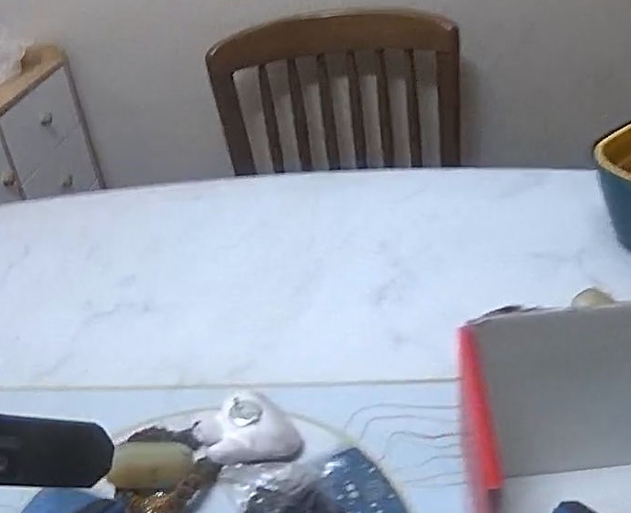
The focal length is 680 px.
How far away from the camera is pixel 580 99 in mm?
1284

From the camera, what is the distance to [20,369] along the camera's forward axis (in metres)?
0.503

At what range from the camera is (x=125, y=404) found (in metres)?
0.452

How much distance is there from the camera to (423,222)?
1.938ft

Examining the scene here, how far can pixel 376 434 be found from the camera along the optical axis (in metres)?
0.396

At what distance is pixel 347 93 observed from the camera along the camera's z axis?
129.8 centimetres

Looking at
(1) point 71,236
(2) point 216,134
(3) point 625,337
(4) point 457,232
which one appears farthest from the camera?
(2) point 216,134

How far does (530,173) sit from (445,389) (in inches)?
11.97

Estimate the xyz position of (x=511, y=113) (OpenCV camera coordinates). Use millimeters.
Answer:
(388, -293, 1321)

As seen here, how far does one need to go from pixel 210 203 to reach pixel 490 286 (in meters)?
0.306

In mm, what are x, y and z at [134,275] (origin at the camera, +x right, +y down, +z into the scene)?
(-159, 15, 589)

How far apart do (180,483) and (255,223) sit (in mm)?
310

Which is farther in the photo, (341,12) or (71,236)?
(341,12)

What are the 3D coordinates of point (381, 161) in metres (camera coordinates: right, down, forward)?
(0.129, -0.188, 1.347)

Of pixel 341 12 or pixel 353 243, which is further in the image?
pixel 341 12

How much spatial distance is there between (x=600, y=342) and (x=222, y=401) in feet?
0.804

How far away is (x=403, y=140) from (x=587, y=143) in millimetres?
385

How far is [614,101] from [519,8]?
27.4 cm

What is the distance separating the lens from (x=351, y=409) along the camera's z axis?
0.418 m

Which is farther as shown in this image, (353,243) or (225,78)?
(225,78)

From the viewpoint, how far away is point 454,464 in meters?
0.368

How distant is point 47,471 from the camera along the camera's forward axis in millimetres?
179

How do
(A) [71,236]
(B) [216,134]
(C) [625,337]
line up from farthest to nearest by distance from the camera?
(B) [216,134] > (A) [71,236] > (C) [625,337]
